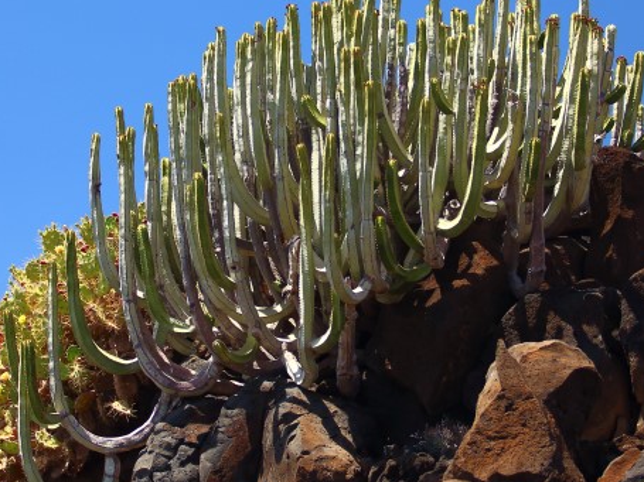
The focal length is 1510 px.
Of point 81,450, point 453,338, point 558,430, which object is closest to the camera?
point 558,430

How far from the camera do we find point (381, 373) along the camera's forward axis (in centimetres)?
892

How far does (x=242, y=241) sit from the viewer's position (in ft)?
31.0

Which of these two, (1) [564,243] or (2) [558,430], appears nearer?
(2) [558,430]

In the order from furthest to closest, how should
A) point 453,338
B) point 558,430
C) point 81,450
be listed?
point 81,450, point 453,338, point 558,430

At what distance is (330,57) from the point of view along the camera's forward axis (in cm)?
885

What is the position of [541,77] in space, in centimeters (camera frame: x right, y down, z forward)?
(129, -96, 887)

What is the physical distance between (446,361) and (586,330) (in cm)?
81

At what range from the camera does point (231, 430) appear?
8.83m

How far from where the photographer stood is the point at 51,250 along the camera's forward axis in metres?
11.5

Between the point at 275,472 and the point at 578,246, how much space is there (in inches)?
99.0

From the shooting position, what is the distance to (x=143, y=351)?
9.36 m

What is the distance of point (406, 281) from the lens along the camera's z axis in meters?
8.68

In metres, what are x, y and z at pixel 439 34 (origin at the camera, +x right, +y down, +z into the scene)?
(0.73, -1.28, 9.40)

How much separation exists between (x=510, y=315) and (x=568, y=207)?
1019 mm

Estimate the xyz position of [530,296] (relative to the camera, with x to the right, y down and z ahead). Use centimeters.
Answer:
(119, 32, 868)

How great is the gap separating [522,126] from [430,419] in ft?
5.95

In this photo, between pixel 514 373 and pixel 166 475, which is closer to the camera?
pixel 514 373

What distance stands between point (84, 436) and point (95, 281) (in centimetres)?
140

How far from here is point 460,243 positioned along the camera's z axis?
9.06 m

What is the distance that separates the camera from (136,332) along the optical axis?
9.34 m

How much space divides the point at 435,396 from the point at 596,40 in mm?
2403
